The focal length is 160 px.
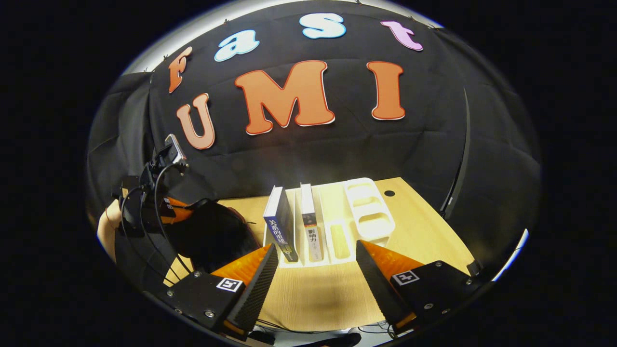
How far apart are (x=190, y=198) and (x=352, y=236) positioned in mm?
956

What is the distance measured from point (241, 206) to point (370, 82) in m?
0.90

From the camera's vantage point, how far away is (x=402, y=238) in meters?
0.42

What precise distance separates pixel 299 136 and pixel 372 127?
0.983 ft

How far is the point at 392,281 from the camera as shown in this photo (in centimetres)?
6.4

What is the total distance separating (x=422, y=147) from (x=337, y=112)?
465 mm

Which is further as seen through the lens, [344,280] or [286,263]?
[286,263]

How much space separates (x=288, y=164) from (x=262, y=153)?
0.13 meters

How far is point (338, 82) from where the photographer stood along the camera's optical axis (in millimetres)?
453

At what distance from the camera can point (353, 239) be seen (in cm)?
45.0

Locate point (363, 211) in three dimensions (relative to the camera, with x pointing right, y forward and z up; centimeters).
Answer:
(14.6, 39.9, -10.5)

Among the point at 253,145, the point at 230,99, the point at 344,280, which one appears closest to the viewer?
the point at 344,280

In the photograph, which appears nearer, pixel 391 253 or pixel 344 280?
pixel 391 253

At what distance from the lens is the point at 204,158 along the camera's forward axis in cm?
66.1

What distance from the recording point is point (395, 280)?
0.06 metres

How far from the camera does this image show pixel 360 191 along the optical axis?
466 mm

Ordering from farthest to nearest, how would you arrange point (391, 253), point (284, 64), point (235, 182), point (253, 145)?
point (235, 182) > point (253, 145) > point (284, 64) > point (391, 253)

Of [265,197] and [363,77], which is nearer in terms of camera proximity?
[363,77]

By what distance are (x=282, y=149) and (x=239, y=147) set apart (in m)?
0.20

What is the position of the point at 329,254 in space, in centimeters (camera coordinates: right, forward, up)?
(6.1, 43.3, -27.4)

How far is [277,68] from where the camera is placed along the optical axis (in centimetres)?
41.9

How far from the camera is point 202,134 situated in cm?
57.4

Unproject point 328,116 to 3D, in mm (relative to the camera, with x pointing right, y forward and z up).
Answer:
(69, 540, 257)
